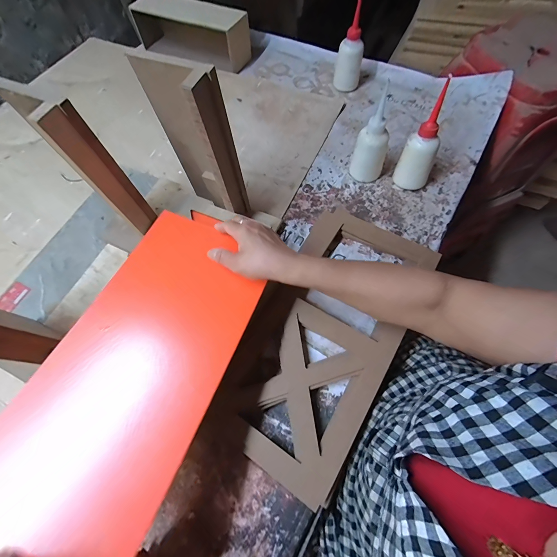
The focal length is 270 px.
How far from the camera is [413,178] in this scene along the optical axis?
52.2 centimetres

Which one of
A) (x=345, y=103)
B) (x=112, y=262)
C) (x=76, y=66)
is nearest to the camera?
(x=112, y=262)

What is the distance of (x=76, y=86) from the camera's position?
28.87 inches

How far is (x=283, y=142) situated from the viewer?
627 millimetres

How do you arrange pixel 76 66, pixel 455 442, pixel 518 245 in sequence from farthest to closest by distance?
pixel 518 245
pixel 76 66
pixel 455 442

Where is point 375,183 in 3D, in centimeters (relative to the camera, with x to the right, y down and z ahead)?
(19.9, -19.6, 56.0)

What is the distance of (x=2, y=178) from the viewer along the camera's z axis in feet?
2.02

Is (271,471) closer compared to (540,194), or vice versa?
(271,471)

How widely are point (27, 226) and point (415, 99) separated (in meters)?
0.93

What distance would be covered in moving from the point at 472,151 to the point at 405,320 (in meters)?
0.47

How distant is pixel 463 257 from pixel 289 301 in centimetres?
137.8

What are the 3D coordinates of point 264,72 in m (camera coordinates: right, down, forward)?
(-0.040, -0.572, 0.753)

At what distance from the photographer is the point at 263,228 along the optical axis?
0.35 m

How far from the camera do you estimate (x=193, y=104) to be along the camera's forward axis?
0.998 feet

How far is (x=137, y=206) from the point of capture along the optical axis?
0.44 meters

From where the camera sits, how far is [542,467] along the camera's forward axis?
150 millimetres

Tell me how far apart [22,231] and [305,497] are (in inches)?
27.82

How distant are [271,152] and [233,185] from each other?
226mm

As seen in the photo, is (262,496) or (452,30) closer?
(262,496)

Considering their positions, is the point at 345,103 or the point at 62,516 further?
the point at 345,103

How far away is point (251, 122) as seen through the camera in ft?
2.16

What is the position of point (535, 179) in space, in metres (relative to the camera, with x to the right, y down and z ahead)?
(0.988, -0.382, 1.044)

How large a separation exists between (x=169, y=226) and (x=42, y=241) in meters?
0.35
